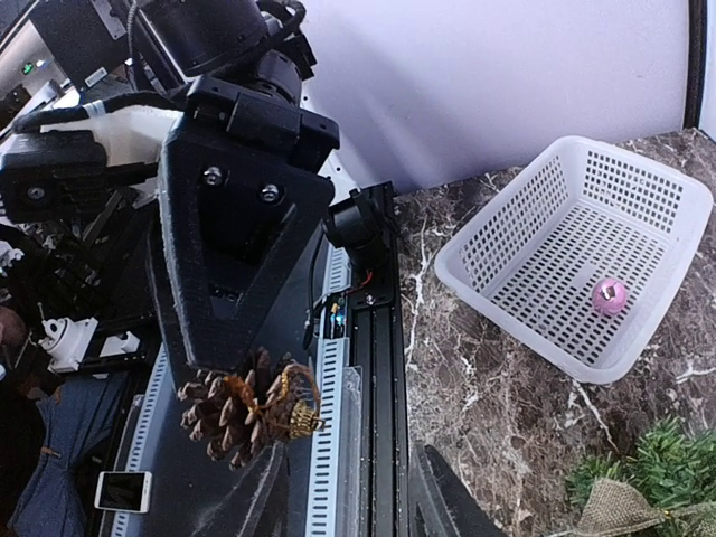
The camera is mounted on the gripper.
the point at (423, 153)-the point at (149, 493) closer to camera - The point at (149, 493)
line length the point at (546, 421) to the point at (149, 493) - 23 inches
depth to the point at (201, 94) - 5 inches
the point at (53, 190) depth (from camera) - 5 inches
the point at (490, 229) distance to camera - 19 inches
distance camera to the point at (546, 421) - 15 inches
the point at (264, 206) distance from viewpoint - 5 inches
